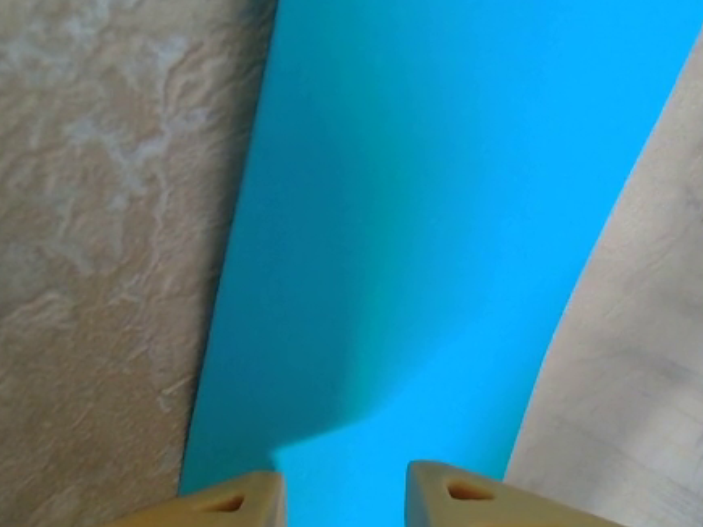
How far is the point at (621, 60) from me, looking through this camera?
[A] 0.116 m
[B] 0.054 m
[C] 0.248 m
A

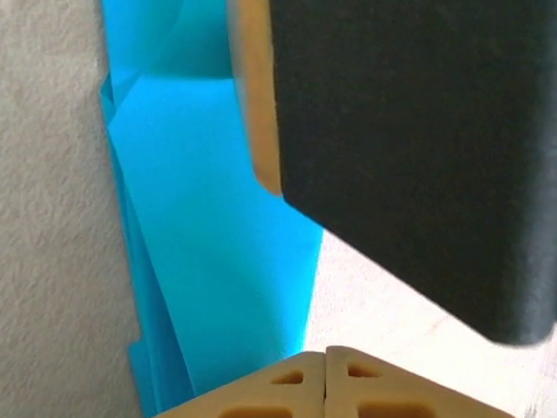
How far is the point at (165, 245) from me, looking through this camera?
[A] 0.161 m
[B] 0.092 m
B

